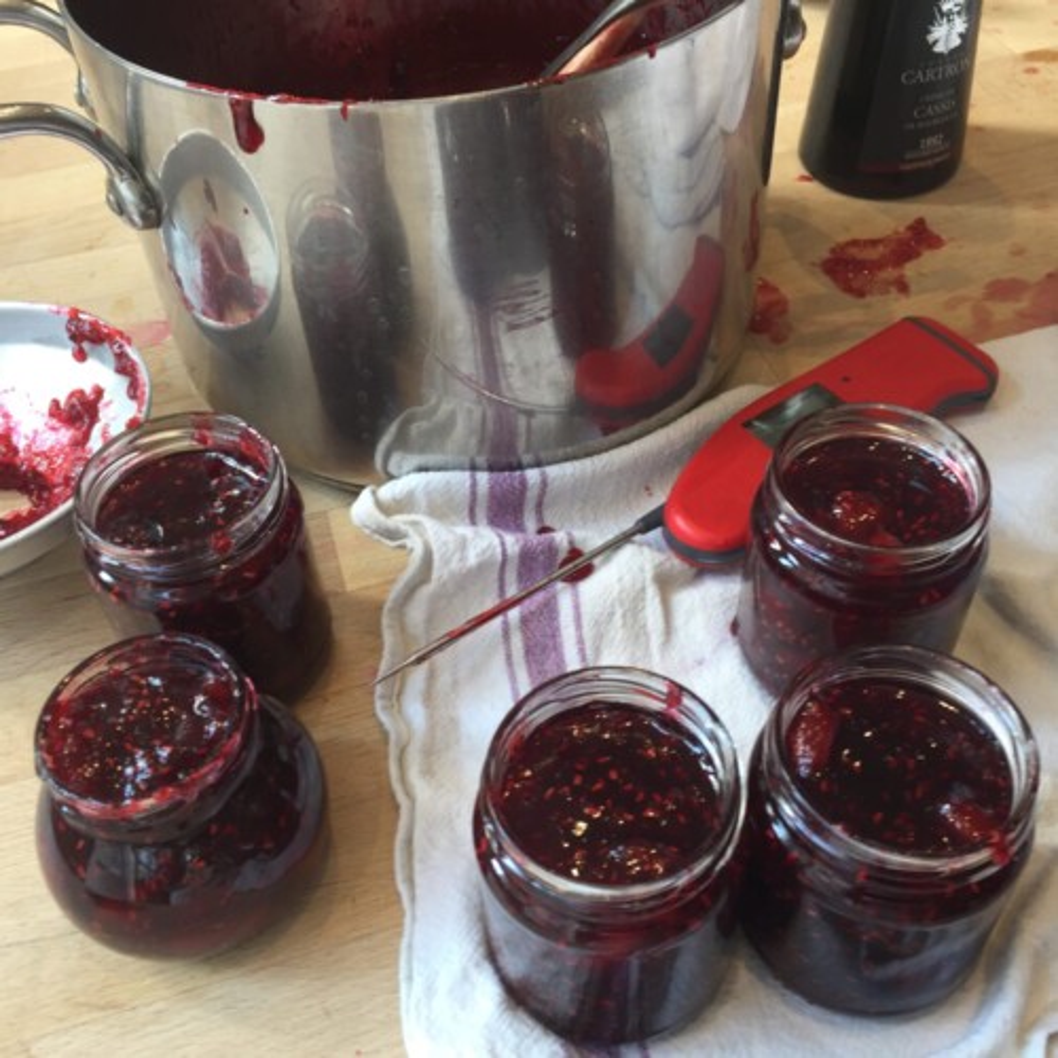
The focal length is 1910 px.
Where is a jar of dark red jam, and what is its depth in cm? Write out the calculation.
Location: (610, 855)
Opposite edges: (610, 669), (610, 1042)
Apparent span = 1042 - 669 = 373 px
Physical span ≈ 9.3 cm
Distance from the camera = focal length * physical span / apparent span = 1910 * 9.3 / 373 = 47.6 cm
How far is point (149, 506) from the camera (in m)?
0.55
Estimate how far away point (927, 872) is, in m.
0.45
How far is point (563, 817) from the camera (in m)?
0.48
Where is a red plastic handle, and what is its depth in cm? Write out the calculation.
Location: (834, 381)
Opposite edges: (665, 521), (957, 335)
Apparent span = sqrt((957 - 665)^2 + (521 - 335)^2) = 346 px
Physical span ≈ 11.2 cm
Distance from the camera = focal length * physical span / apparent span = 1910 * 11.2 / 346 = 61.8 cm
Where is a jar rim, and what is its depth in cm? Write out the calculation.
Location: (929, 680)
Opposite edges: (764, 735), (1037, 777)
Apparent span = sqrt((1037 - 764)^2 + (777 - 735)^2) = 276 px
Physical span ≈ 6.9 cm
Distance from the camera = focal length * physical span / apparent span = 1910 * 6.9 / 276 = 47.8 cm
